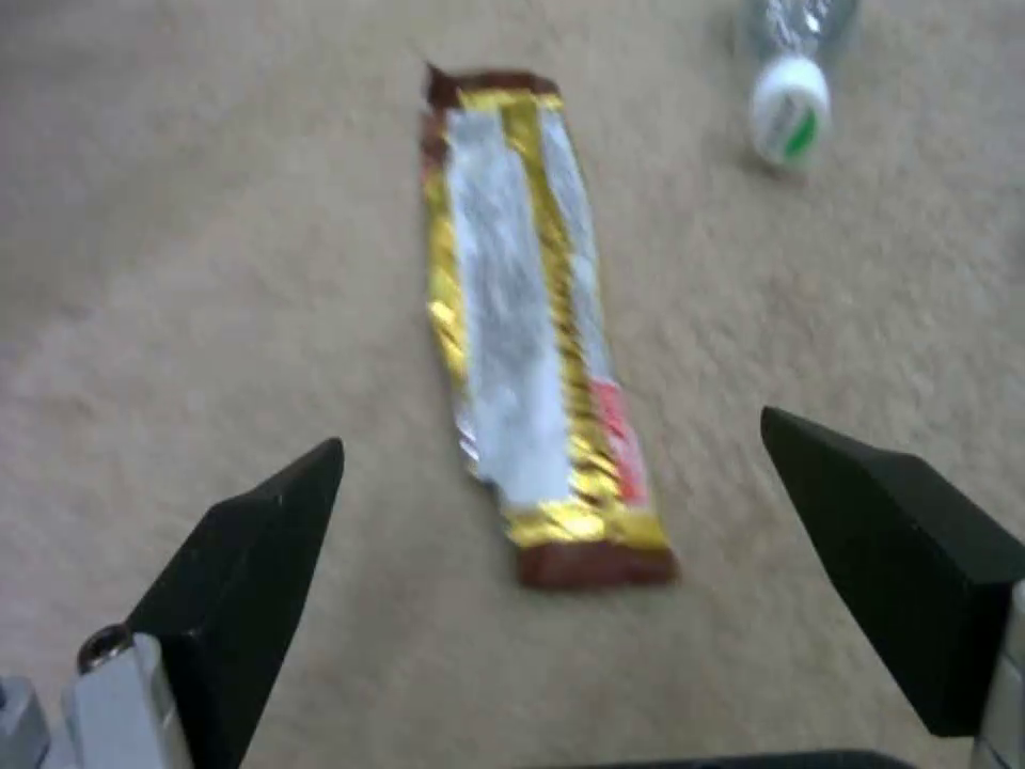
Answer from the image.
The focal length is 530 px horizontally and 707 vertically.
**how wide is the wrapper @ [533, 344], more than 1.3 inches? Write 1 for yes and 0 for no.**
1

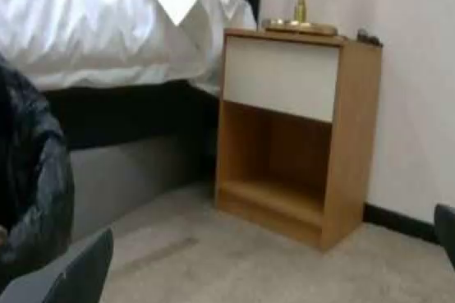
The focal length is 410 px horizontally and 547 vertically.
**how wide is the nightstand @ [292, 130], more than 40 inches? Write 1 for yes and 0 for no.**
0

